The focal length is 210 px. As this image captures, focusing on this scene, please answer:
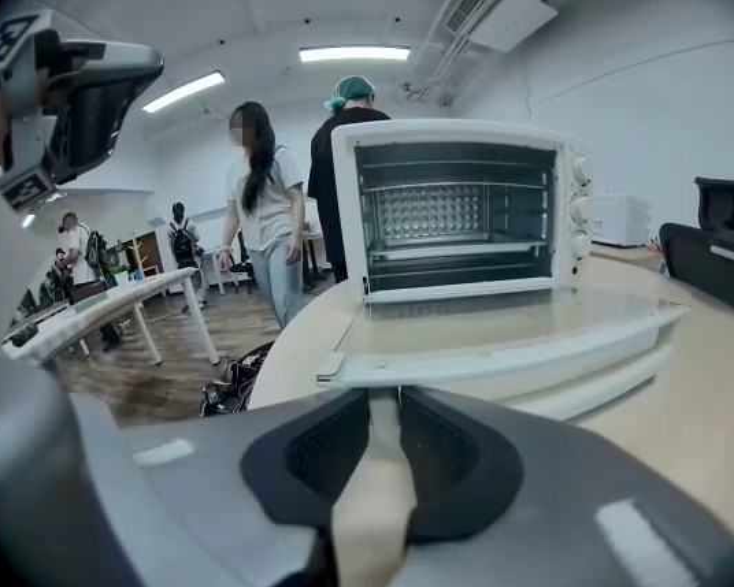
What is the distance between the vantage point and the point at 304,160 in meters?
3.132

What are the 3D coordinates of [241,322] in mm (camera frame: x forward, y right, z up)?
(2191, -1440, -340)

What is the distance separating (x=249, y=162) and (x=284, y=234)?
0.439 metres

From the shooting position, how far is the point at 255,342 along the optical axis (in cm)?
175.6

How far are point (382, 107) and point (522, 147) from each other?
4.050 metres

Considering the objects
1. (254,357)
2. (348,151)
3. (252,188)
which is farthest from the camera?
(254,357)

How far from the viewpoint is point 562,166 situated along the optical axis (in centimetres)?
21.5

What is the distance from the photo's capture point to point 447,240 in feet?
1.616

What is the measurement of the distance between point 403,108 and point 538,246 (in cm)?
416.2

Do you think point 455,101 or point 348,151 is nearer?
point 348,151

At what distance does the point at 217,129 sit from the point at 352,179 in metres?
4.598

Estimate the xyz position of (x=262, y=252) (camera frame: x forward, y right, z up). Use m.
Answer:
(1.091, -0.594, 0.226)

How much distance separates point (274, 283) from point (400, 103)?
394.8 cm

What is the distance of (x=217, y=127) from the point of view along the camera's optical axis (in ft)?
8.697

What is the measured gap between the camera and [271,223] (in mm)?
1030

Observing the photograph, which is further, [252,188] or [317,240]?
[317,240]

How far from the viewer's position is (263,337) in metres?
1.835

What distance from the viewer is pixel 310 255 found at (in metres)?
3.588

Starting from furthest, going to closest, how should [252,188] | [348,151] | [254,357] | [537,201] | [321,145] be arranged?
1. [254,357]
2. [252,188]
3. [321,145]
4. [537,201]
5. [348,151]

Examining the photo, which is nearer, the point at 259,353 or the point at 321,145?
the point at 321,145

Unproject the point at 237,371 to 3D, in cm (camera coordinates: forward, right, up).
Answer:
(115.5, -81.3, -49.3)

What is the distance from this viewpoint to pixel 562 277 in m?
0.281

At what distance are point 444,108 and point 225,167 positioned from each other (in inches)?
167.10
